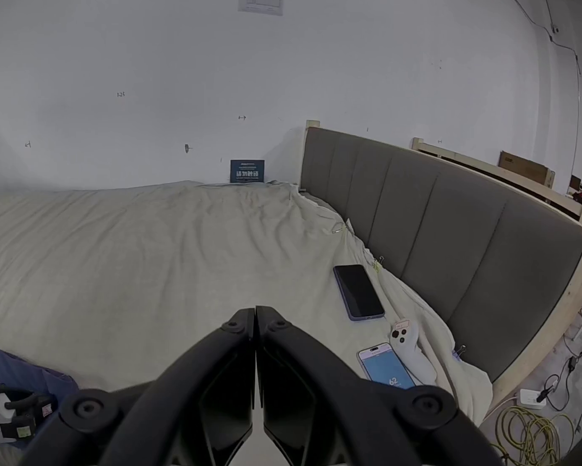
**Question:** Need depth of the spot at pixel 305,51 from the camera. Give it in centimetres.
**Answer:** approx. 97.3 cm

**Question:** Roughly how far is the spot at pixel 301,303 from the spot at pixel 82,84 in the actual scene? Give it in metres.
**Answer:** approx. 1.338 m

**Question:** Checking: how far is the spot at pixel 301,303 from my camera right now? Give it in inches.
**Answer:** approx. 18.8 in

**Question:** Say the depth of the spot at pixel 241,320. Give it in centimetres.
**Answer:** approx. 9.5 cm

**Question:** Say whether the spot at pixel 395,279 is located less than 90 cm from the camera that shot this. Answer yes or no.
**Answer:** yes

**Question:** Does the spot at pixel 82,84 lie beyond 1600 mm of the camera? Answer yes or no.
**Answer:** no

